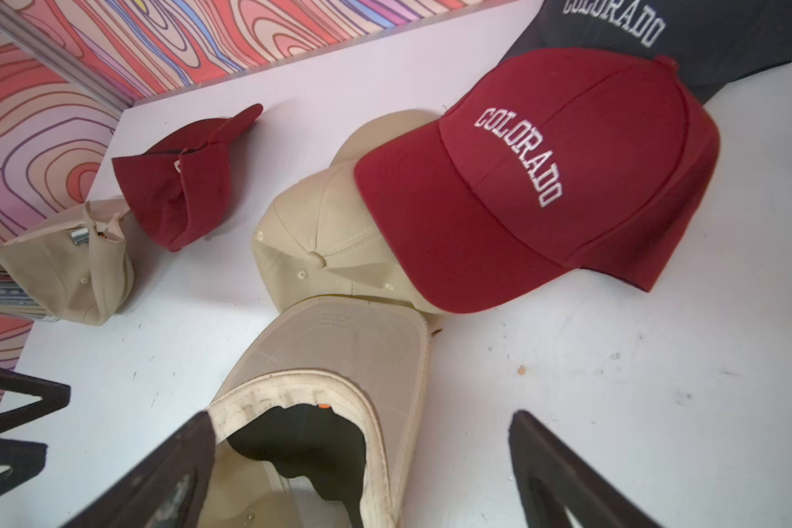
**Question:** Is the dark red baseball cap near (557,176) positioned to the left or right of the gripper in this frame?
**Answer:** right

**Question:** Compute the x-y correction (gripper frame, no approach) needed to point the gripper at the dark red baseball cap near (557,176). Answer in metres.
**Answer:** 0.128 metres to the right, then 0.039 metres up

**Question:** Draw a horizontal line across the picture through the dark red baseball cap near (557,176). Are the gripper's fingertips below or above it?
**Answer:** below

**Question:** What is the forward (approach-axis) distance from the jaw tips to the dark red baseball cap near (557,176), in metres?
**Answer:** 0.144 metres

